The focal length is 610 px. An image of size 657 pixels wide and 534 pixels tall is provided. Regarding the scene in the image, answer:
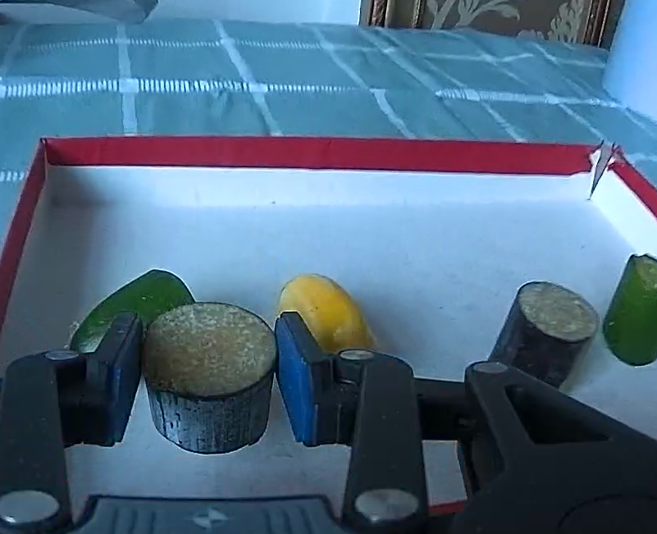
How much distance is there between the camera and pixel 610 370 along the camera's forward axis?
0.241 metres

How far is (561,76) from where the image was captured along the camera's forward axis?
562 millimetres

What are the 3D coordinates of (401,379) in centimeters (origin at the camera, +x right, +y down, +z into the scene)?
(1.2, 1.8, 9.7)

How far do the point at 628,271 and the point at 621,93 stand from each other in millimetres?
385

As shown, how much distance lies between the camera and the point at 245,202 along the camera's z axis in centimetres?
28.8

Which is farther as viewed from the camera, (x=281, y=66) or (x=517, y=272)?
(x=281, y=66)

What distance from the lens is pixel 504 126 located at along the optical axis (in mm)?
434

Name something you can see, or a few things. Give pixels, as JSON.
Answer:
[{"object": "green wedge", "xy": [138, 310]}]

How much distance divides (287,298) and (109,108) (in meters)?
0.223

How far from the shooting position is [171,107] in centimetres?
37.0

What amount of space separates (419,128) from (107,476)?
0.313 m

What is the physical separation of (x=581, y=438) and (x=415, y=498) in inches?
1.36

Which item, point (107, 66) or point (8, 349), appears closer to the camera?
point (8, 349)

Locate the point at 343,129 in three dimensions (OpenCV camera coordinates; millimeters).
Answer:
(10, -87, 385)

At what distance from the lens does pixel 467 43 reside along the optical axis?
0.614 m

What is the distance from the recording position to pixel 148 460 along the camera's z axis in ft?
0.569

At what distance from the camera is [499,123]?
0.440 meters

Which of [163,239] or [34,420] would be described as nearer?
[34,420]
